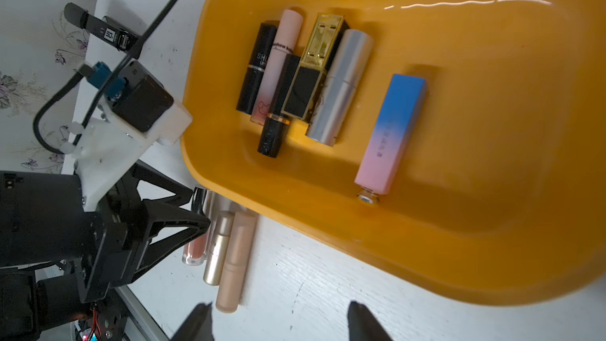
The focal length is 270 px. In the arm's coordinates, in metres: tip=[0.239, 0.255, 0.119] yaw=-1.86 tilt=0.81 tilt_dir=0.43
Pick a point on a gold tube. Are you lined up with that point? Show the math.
Gold tube: pixel (217, 251)
Where the gripper would land if lowered straight down: (368, 260)
Error right in the picture ≈ -0.132 m
Error up in the picture ≈ -0.006 m, after correcting for the viewing angle (in raw pixels, the point is above the landing spot)
Picture right, in the arm's axes = (cos(yaw), sin(yaw)) = (cos(-1.86), sin(-1.86)) = (-0.285, -0.958)
Picture up, in the arm's axes = (-sin(yaw), cos(yaw)) = (0.958, -0.285)
Move = error right · picture right + error up · picture up = -0.132 · (-0.285, -0.958) + (-0.006) · (0.958, -0.285) = (0.032, 0.128) m
Target = tip + move = (0.239, 0.255) + (0.032, 0.128) = (0.271, 0.383) m
Distance to move = √(0.032² + 0.128²) = 0.132 m
Lined up (within 0.02 m)? 0.132 ≥ 0.02, so no
